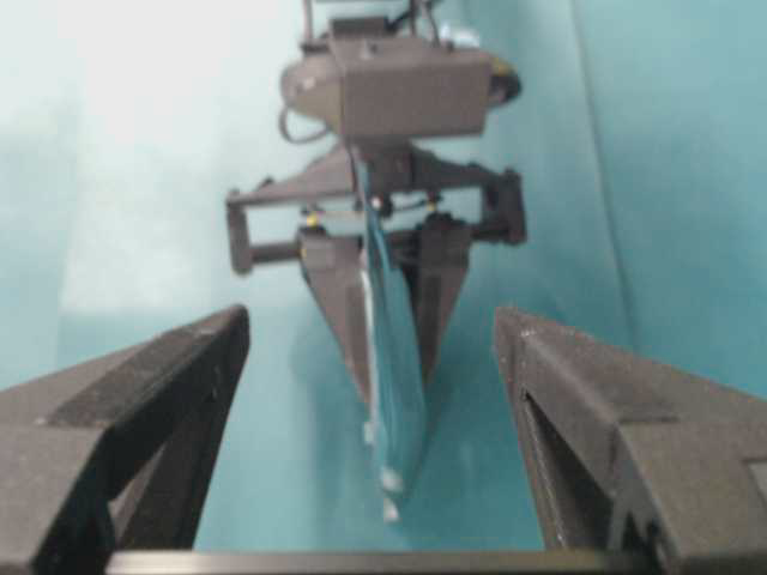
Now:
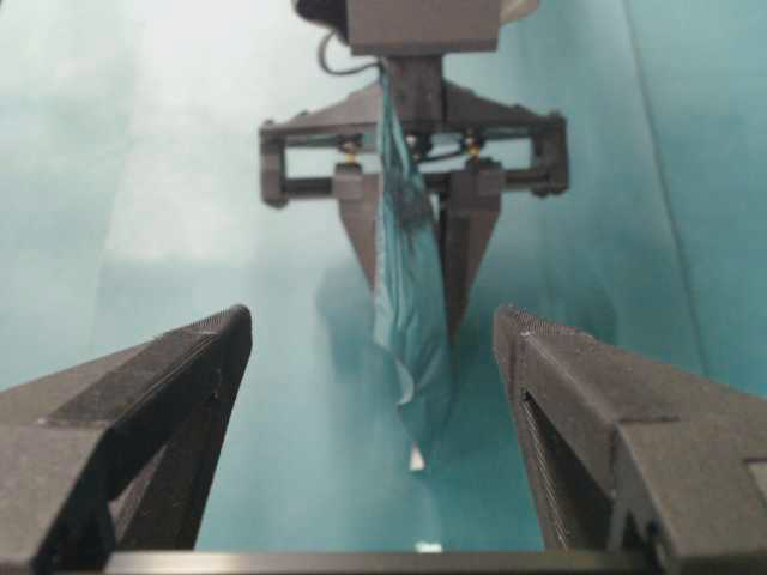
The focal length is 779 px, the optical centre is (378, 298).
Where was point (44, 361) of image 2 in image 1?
hidden
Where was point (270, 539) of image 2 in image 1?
out of view
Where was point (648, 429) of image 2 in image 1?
on the gripper
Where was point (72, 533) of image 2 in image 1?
on the gripper
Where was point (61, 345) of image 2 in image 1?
hidden
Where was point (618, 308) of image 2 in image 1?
hidden
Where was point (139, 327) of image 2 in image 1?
hidden
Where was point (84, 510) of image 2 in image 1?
on the gripper
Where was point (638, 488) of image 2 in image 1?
on the gripper
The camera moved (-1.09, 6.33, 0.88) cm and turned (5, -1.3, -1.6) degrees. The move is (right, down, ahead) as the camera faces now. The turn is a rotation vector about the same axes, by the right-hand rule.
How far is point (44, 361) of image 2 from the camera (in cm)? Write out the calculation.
Match in image 1: hidden, so can't triangulate
Depth ≈ 41.9 cm
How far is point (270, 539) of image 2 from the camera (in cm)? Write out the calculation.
Match in image 1: out of view, so can't triangulate
Depth ≈ 37.6 cm
